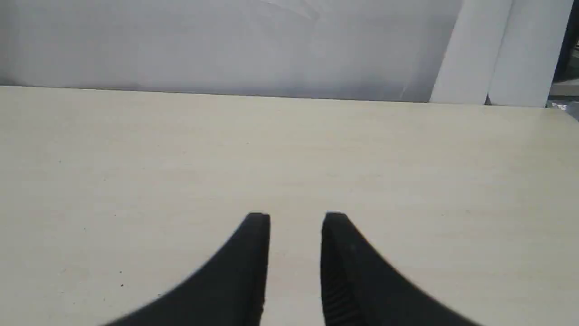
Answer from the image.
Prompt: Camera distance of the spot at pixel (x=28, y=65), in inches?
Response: 25.7

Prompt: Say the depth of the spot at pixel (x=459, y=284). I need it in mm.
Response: 355

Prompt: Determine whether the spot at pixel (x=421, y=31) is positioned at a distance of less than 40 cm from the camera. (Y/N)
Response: N

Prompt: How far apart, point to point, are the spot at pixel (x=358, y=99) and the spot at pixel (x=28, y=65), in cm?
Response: 54.6

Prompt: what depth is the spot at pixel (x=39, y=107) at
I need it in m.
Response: 0.600

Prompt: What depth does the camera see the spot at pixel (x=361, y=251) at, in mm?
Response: 91

